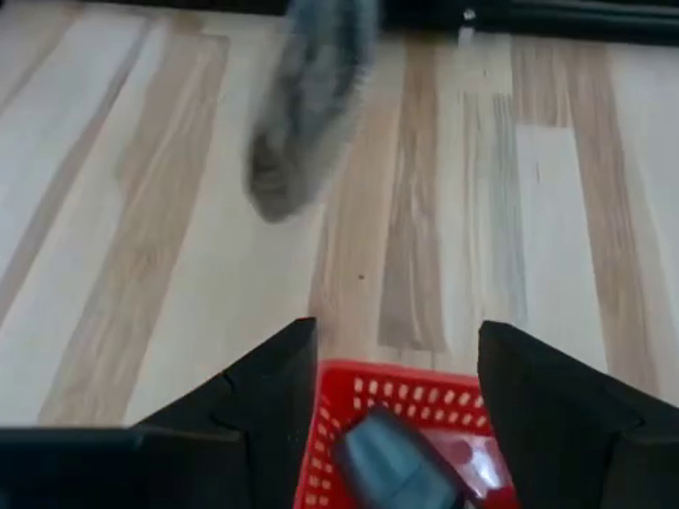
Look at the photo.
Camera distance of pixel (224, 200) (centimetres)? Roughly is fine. 31
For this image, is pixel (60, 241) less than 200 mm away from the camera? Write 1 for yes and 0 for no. 0
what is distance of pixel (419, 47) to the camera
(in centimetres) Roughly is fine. 38
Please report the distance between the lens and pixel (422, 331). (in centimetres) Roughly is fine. 27
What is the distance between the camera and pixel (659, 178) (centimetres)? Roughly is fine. 31
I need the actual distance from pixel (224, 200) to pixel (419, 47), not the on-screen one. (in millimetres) 212
